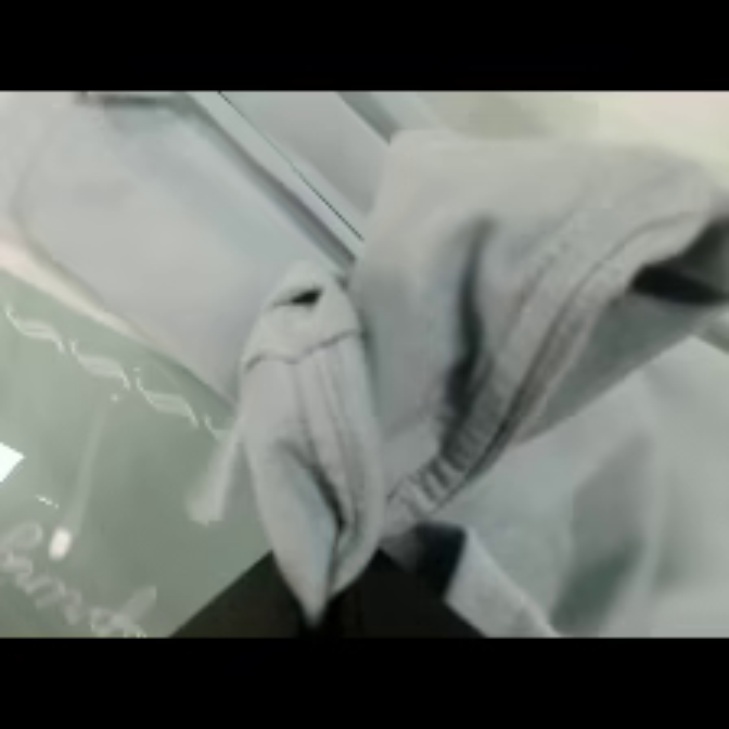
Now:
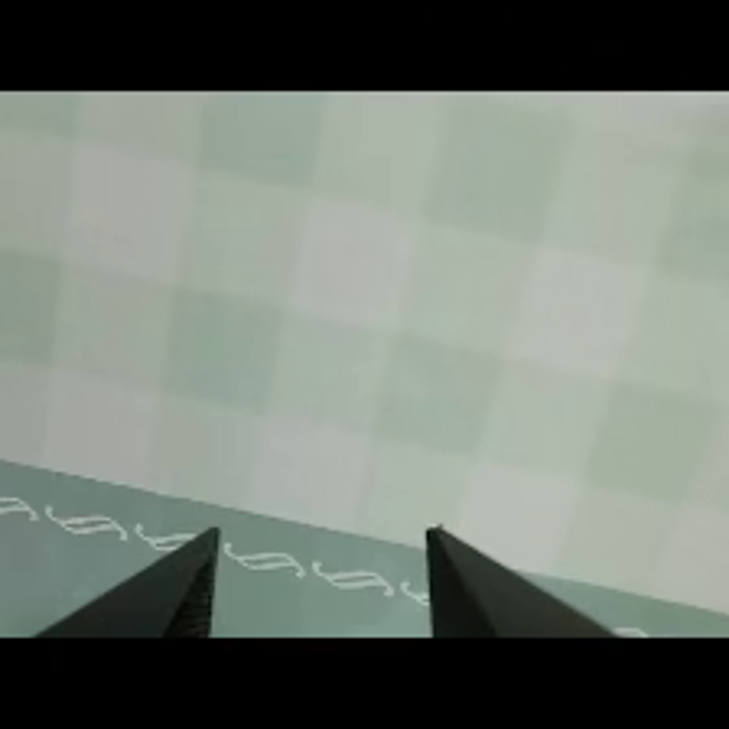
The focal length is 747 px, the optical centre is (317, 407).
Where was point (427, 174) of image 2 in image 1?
out of view
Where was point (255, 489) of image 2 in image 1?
out of view
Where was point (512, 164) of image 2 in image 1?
out of view
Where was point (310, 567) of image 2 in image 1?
out of view
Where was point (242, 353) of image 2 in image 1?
out of view
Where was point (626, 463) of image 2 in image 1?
out of view
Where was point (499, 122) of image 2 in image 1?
out of view
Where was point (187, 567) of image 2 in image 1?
on the gripper
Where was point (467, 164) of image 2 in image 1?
out of view
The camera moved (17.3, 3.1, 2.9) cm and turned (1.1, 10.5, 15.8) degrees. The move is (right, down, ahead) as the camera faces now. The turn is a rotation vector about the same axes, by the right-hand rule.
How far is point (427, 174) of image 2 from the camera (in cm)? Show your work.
Match in image 1: out of view, so can't triangulate
Depth by eye ≈ 24.8 cm
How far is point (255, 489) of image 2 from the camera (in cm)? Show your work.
Match in image 1: out of view, so can't triangulate
Depth by eye ≈ 28.3 cm
